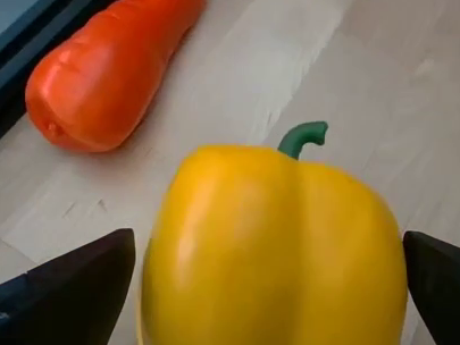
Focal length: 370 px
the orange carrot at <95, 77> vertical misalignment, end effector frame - up by 5 centimeters
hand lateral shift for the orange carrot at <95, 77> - left by 6 centimeters
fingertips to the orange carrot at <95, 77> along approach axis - 4 centimeters
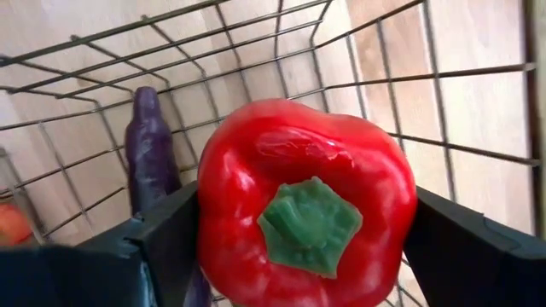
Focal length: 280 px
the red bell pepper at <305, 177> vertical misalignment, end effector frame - up by 2 centimeters
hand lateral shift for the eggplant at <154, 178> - left by 8 centimeters
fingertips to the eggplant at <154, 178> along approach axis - 6 centimeters
